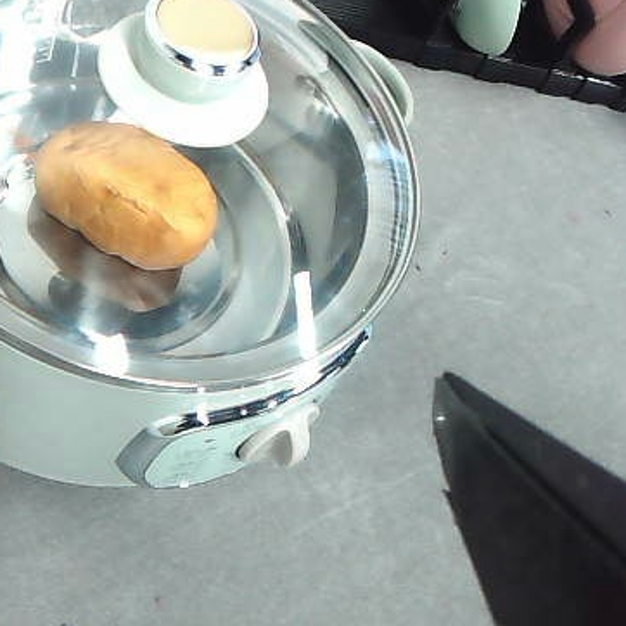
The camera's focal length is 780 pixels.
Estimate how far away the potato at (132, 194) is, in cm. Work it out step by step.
Real span ≈ 9.1 cm
Edges: (51, 138), (205, 246)
Apparent span = √((205 − 51)² + (246 − 138)²) = 188 px
Distance = focal length × real span / apparent span = 780 × 9.1 / 188 = 37.8 cm
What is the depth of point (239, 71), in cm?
29.5
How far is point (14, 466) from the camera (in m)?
0.345
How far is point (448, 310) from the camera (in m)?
0.516
